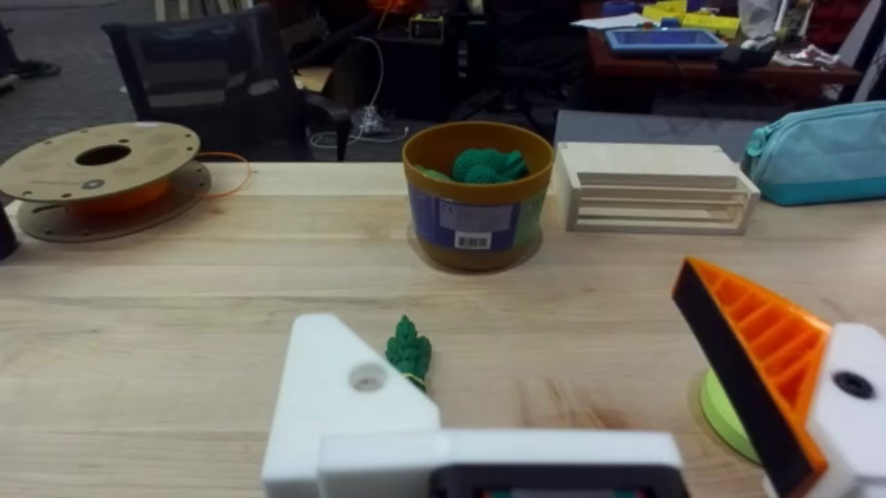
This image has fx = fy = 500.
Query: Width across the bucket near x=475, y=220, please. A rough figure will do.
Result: 12 centimetres
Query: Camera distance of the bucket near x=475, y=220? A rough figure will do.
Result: 43 centimetres
